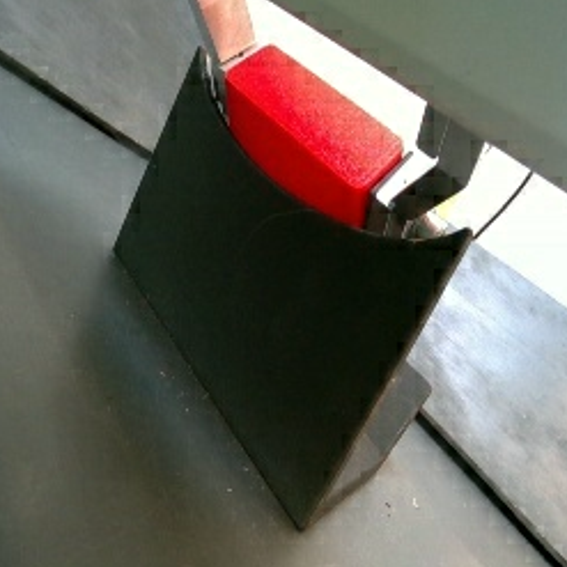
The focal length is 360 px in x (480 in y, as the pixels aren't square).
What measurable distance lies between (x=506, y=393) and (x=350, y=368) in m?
0.27

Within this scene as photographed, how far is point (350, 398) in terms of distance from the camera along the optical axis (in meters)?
0.10

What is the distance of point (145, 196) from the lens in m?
0.15

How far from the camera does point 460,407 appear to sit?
0.30 metres

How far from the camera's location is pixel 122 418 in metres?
0.09

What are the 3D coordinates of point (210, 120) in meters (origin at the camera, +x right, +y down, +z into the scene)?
(-0.028, -0.047, 0.137)

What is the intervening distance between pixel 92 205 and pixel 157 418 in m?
0.12

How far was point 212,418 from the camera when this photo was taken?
0.366 ft

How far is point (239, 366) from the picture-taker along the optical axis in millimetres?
117

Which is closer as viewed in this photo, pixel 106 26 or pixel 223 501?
pixel 223 501

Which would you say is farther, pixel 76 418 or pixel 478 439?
pixel 478 439

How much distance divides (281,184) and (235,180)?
0.02 m

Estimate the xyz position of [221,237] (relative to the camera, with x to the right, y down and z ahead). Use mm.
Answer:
(-22, -12, 127)

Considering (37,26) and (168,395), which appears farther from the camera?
(37,26)

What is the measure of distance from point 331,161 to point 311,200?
24mm

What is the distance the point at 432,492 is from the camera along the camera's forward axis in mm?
193

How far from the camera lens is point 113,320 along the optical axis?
116 millimetres

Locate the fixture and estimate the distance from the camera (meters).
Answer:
[269,317], 0.114 meters
